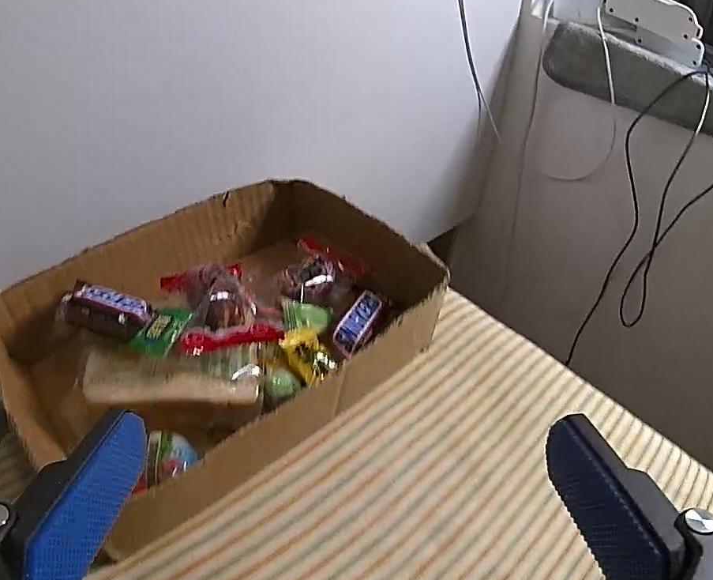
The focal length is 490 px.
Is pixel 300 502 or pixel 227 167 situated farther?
pixel 227 167

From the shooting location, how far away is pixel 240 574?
0.679ft

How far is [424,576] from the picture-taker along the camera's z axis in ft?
0.707

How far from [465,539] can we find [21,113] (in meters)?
0.350

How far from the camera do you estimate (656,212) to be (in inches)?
19.91

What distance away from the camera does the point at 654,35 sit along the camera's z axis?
18.71 inches

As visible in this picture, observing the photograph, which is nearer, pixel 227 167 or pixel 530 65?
pixel 227 167

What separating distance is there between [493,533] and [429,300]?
13.9 cm

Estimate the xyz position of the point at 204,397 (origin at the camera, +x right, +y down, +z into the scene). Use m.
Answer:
(-0.080, 0.058, 0.245)

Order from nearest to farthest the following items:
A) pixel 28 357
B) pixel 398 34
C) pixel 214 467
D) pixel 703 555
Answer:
1. pixel 703 555
2. pixel 214 467
3. pixel 28 357
4. pixel 398 34

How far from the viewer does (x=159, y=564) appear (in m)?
0.202

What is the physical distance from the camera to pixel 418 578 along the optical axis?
0.705 feet

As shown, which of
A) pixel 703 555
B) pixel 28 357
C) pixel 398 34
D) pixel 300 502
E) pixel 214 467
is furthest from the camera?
pixel 398 34

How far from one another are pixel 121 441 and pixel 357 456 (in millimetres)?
191

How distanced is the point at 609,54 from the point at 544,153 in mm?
167

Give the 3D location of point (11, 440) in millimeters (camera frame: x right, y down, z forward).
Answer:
(-211, 95, 235)

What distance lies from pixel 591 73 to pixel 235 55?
1.377 ft

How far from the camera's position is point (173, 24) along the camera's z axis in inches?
10.44

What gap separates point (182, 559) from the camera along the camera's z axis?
20.7 cm

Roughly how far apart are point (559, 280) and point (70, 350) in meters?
0.607

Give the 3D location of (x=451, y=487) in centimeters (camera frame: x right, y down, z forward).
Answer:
(5.4, 11.2, 25.7)

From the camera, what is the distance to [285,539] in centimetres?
22.5

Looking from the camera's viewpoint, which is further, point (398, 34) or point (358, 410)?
point (398, 34)
